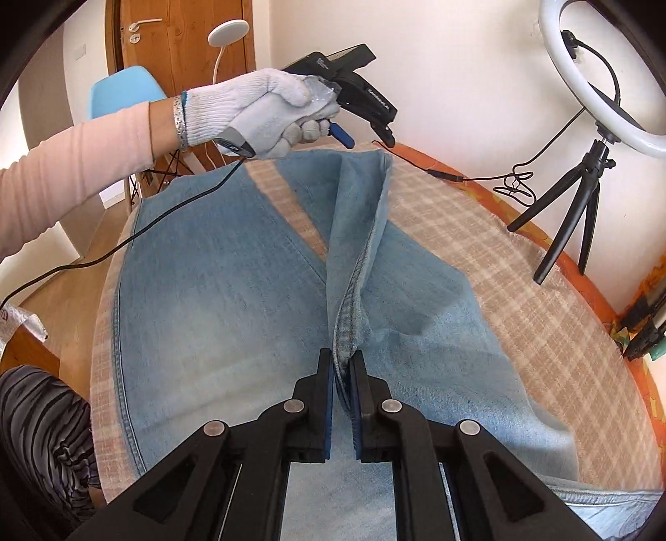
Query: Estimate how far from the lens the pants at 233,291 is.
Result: 8.8in
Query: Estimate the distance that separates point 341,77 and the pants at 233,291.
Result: 10.0in
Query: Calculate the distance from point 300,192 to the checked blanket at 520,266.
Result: 12.1in
